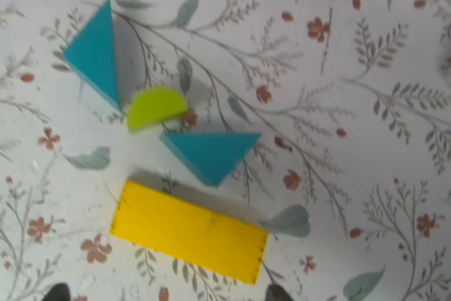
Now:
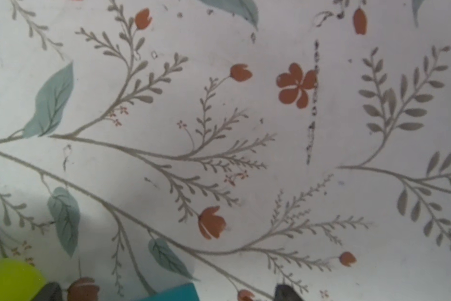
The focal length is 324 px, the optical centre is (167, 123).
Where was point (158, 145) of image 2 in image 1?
[239, 45]
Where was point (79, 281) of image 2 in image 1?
[188, 110]
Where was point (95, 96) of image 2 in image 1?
[208, 14]
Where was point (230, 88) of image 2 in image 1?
[280, 23]
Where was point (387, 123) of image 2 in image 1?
[369, 60]
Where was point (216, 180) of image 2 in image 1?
[268, 71]
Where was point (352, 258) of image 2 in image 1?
[344, 133]
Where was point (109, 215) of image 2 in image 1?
[208, 77]
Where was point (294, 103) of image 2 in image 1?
[316, 38]
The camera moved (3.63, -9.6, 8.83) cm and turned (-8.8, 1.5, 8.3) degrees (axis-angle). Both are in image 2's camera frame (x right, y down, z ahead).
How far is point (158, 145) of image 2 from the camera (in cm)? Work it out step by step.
In image 1: (239, 45)
Lens distortion: small, but non-square pixels can throw off triangulation
Estimated depth ≈ 12.2 cm
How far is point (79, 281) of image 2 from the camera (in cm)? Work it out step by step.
In image 1: (188, 110)
Lens distortion: small, but non-square pixels can throw off triangulation
Estimated depth ≈ 11.9 cm
